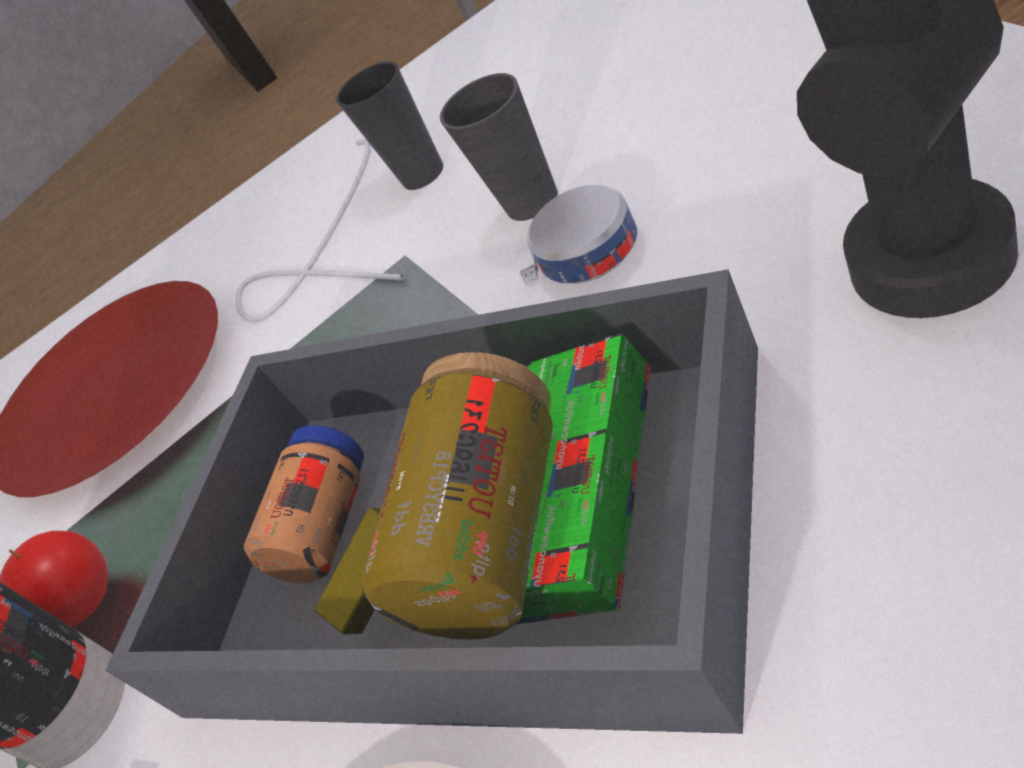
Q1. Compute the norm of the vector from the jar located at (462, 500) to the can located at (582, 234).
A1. They're about 31.6 centimetres apart.

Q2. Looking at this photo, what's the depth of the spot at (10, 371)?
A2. About 109.1 centimetres.

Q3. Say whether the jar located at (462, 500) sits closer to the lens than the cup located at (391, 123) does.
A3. yep

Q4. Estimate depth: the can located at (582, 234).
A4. Somewhere near 74.8 centimetres.

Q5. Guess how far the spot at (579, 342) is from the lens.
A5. Its depth is about 65.7 centimetres.

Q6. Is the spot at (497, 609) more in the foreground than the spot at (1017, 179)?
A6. yep

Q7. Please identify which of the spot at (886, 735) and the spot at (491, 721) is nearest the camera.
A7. The spot at (886, 735) is the nearer one.

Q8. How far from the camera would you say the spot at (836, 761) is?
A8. 46.2 centimetres from the camera.

